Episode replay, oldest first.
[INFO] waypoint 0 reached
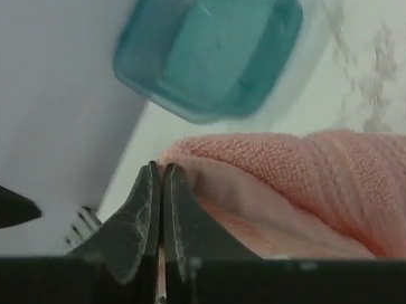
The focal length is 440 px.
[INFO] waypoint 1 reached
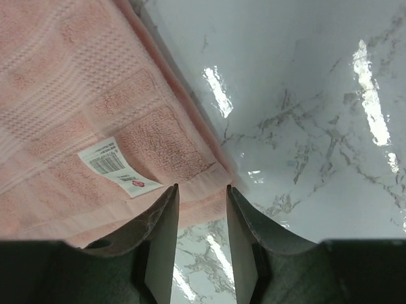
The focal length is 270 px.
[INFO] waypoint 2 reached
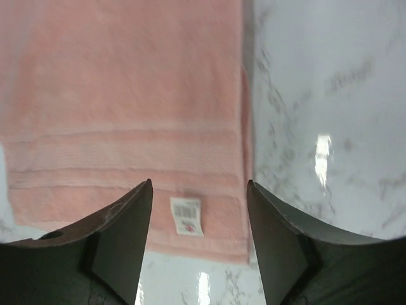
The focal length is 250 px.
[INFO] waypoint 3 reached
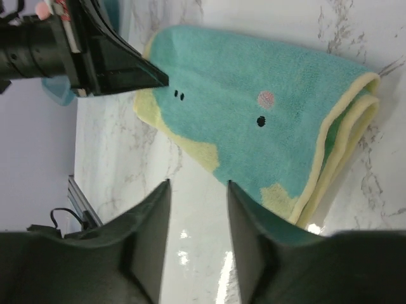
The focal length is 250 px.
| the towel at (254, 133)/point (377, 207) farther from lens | the towel at (254, 133) |
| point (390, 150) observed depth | 5.8 in |
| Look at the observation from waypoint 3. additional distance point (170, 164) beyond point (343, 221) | 6.4 in |
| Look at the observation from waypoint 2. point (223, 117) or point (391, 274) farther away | point (223, 117) |
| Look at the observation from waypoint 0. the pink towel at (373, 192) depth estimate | 6.8 in |
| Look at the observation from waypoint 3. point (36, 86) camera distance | 26.8 in |
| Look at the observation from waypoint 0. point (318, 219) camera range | 6.7 in |
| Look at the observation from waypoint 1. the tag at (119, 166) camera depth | 6.7 in |
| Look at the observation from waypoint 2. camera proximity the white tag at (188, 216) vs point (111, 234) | point (111, 234) |
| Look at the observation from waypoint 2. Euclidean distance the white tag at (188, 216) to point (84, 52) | 8.6 in |
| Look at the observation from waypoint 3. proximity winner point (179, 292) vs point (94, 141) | point (179, 292) |
